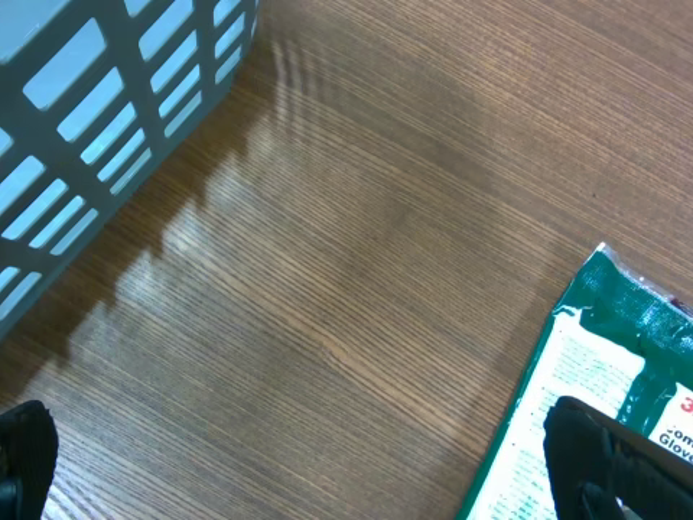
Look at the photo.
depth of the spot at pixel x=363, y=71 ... 29.3 cm
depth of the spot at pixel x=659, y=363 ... 27.5 cm
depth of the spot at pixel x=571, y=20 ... 32.8 cm
